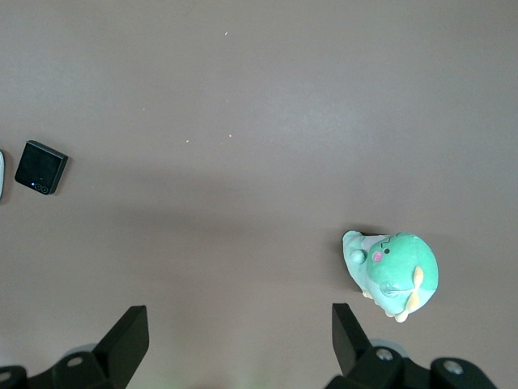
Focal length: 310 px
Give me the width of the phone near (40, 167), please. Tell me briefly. 3.0 inches
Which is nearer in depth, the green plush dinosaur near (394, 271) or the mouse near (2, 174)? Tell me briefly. That's the green plush dinosaur.
